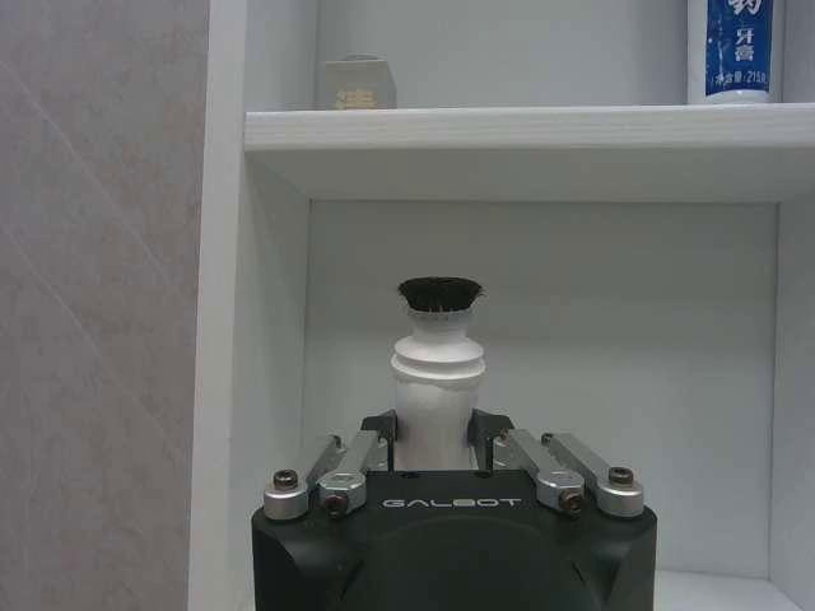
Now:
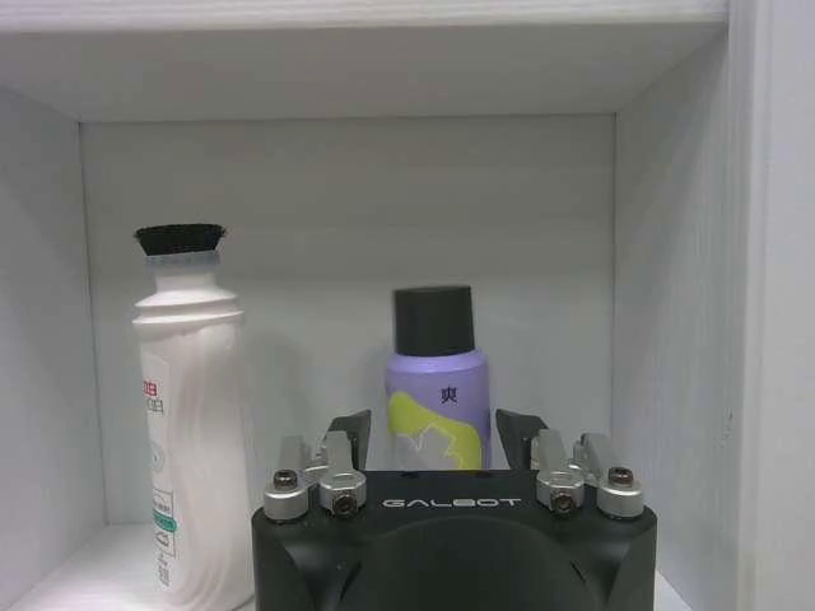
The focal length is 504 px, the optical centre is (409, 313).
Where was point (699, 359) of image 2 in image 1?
out of view
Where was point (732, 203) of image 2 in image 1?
out of view
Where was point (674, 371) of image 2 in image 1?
out of view
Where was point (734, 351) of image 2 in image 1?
out of view
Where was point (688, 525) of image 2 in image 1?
out of view
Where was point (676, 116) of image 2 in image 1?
out of view
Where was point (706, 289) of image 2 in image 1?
out of view
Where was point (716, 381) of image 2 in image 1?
out of view
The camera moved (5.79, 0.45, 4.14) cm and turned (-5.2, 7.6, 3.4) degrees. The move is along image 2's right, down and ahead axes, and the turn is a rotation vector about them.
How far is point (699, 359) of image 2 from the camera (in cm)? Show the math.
In image 1: out of view, so can't triangulate
Depth ≈ 18.9 cm
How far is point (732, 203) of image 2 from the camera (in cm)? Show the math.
In image 1: out of view, so can't triangulate
Depth ≈ 16.5 cm
